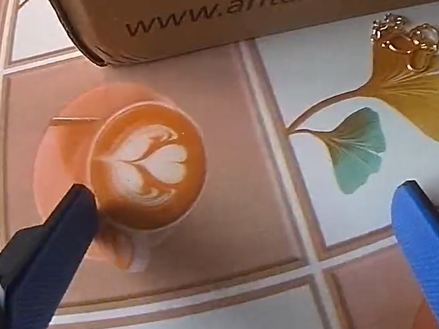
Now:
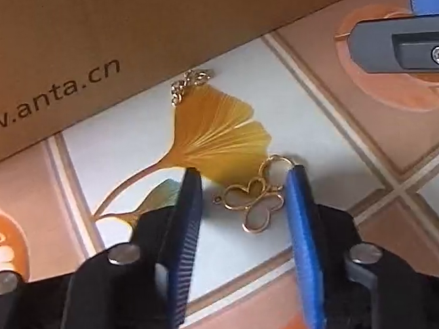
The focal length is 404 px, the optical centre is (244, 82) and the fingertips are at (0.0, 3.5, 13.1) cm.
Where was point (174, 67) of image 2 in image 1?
[375, 5]
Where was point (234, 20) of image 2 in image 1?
out of view
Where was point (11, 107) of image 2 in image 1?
[225, 0]
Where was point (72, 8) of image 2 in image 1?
out of view
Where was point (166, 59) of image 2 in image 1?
out of view
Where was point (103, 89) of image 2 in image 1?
[311, 7]
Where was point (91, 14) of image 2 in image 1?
out of view
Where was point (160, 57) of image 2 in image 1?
out of view
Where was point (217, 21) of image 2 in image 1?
out of view
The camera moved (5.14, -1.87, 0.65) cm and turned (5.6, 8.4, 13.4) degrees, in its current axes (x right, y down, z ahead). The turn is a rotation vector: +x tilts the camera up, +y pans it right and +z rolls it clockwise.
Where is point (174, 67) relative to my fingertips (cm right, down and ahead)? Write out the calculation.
Match in image 1: (375, 5)
Lens distortion: small
Without the rotation = (375, 5) rotated by (-5.6, -8.4, -13.4) degrees = (295, 27)
Shift in x = 295 − 174 = 121 px
Pixels from centre = 295 − 244 = 51 px
Depth = (focal length × move right − pixels from centre × move ahead) / shift = (404 × 5.14 − 51 × 0.65) / 121 = (2076.56 − 33.15) / 121 = 2043.41 / 121 = 16.9 cm
Right of the camera = (x − centre x) × depth / focal length = (174 − 244) × 16.9 / 404 = -2.9 cm
Down from the camera = (y − centre y) × depth / focal length = (67 − 82) × 16.9 / 404 = -0.6 cm
From the fingertips = (right, down, depth) − fingertips = (-2.9, -0.6, 16.9) − (0.0, 3.5, 13.1) = (-2.9, -4.1, 3.8) cm
Between the fingers? no
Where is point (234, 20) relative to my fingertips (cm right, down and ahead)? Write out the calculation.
Match in image 1: out of view, so can't triangulate
Estimated depth ≈ 15.9 cm
Right of the camera = (x − centre x) × depth / focal length = (234 − 244) × 15.9 / 404 = -0.4 cm
Down from the camera = (y − centre y) × depth / focal length = (20 − 82) × 15.9 / 404 = -2.4 cm
From the fingertips = (right, down, depth) − fingertips = (-0.4, -2.4, 15.9) − (0.0, 3.5, 13.1) = (-0.4, -5.9, 2.8) cm
Between the fingers? no
